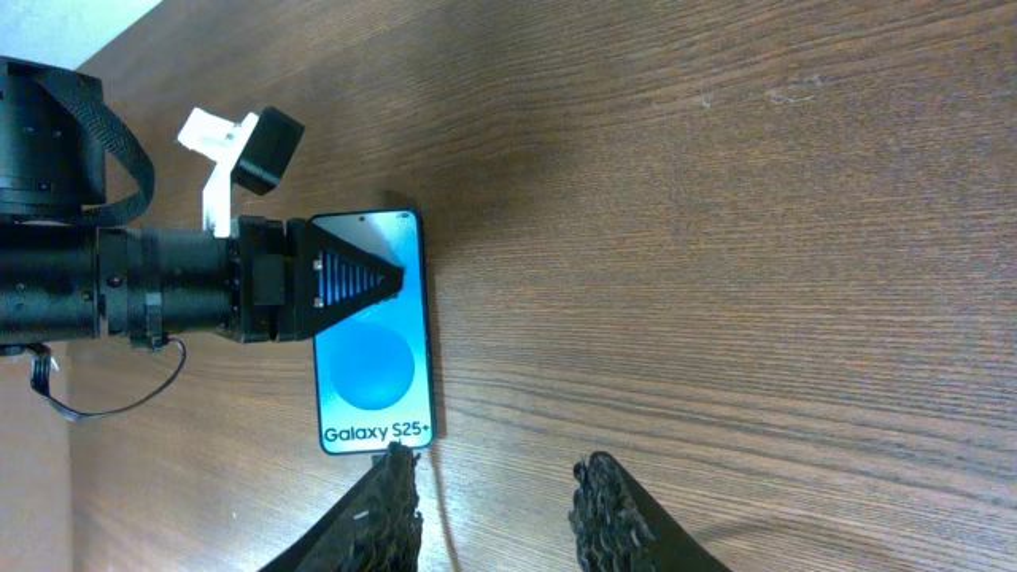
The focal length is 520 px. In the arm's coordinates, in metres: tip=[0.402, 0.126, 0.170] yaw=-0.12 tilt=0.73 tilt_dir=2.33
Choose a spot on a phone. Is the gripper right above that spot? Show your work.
Phone: at (372, 350)
Where the gripper would land: (719, 362)
Offset right in the image ≈ -0.210 m
Offset up in the image ≈ -0.007 m, ignoring height (the point only appears above the landing spot because of the viewpoint)
Image right, in the arm's axes = (cos(yaw), sin(yaw)) = (cos(-0.12), sin(-0.12)) = (0.993, -0.120)
Image up, in the arm's axes = (-sin(yaw), cos(yaw)) = (0.120, 0.993)
Move = offset right · image right + offset up · image up = -0.210 · (0.993, -0.120) + (-0.007) · (0.120, 0.993) = (-0.209, 0.018) m
Target = tip + move = (0.402, 0.126) + (-0.209, 0.018) = (0.193, 0.144) m
Distance to move = √((-0.209)² + 0.018²) = 0.210 m
Lined up (within 0.02 m)? 0.210 ≥ 0.02, so no
